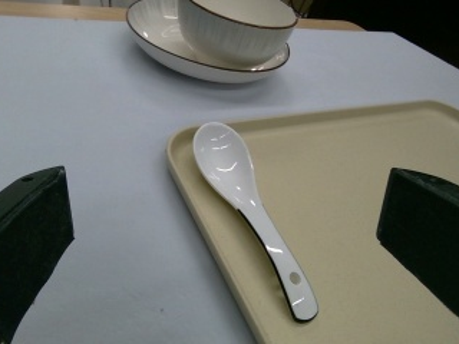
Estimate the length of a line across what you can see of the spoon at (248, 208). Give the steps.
True span: about 13.4 cm
Edges: (206, 123), (304, 321)
Apparent span = sqrt((304 - 206)^2 + (321 - 123)^2) = 221 px
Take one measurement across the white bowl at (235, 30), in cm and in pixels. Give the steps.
True span: about 9.7 cm
Edges: (182, 33), (290, 33)
Apparent span = 290 - 182 = 108 px
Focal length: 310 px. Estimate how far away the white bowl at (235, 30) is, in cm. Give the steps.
Depth = focal length * true span / apparent span = 310 * 9.7 / 108 = 27.8 cm
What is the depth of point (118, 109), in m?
0.257
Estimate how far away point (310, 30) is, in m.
0.509
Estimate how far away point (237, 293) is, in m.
0.154
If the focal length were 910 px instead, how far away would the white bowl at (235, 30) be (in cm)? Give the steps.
Depth = focal length * true span / apparent span = 910 * 9.7 / 108 = 81.7 cm
